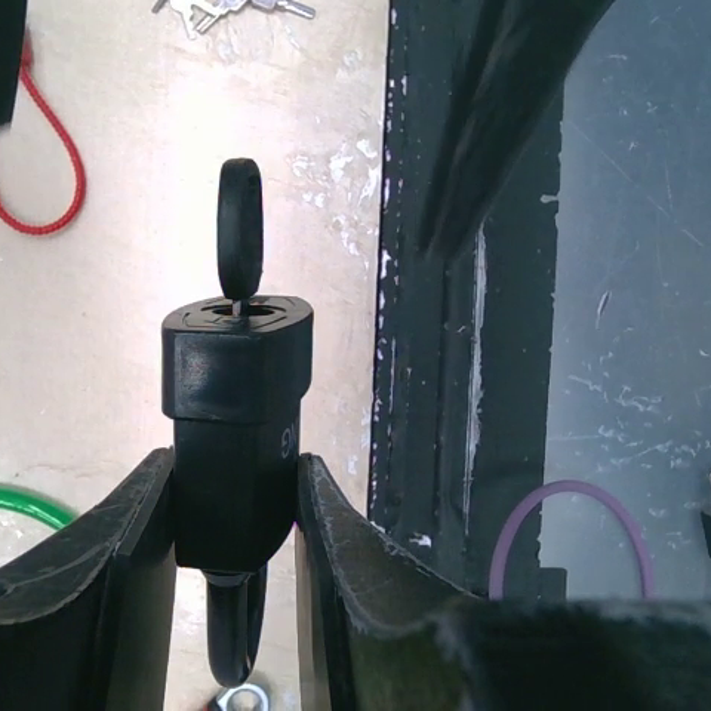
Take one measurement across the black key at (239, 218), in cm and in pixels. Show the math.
True size ≈ 2.8 cm
Edge pixels: (239, 159), (239, 301)
Apparent size = 301 − 159 = 142 px
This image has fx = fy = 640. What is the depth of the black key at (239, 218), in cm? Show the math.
Distance from the camera = focal length × true size ÷ apparent size = 640 × 2.8 ÷ 142 = 12.6 cm
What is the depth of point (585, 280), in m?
0.40
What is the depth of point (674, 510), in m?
0.40
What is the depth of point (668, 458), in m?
0.40
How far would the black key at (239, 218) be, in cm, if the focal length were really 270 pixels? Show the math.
Distance from the camera = focal length × true size ÷ apparent size = 270 × 2.8 ÷ 142 = 5.3 cm
